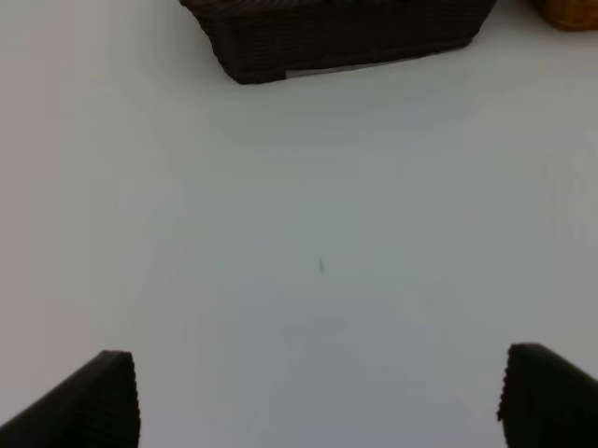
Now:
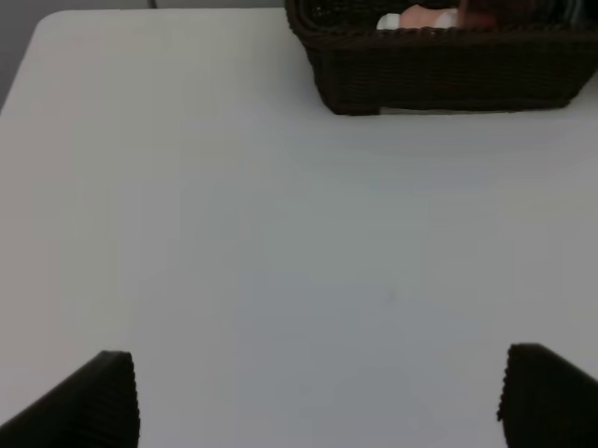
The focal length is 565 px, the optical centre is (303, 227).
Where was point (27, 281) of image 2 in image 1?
out of view
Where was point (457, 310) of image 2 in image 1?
[390, 268]
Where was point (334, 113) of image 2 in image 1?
[239, 83]
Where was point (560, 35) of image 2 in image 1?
out of view
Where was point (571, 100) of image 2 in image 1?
[473, 38]
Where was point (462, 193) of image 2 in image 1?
[379, 149]
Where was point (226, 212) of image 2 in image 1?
[141, 206]
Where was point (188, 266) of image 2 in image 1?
[108, 270]
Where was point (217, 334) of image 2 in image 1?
[150, 337]
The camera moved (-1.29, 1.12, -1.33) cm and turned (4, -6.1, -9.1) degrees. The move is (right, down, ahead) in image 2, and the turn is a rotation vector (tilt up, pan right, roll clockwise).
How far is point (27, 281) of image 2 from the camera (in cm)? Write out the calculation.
In image 1: out of view, so can't triangulate
Depth by eye ≈ 41.5 cm
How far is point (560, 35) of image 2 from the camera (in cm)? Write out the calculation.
In image 1: out of view, so can't triangulate
Depth by eye ≈ 44.9 cm
